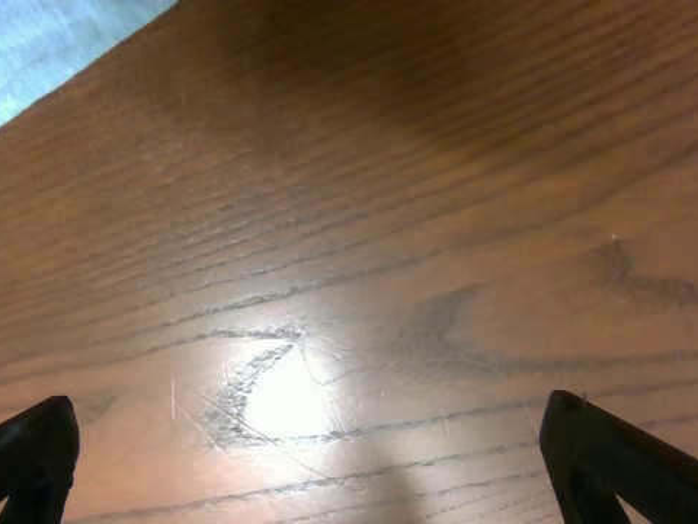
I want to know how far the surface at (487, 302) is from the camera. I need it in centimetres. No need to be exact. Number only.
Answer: 19
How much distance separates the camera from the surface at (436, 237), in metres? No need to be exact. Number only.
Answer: 0.19
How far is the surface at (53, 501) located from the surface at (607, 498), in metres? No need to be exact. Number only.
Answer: 0.10
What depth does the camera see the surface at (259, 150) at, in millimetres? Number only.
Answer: 177
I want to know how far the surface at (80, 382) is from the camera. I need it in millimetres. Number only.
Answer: 200
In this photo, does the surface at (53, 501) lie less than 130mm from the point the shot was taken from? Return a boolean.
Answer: True
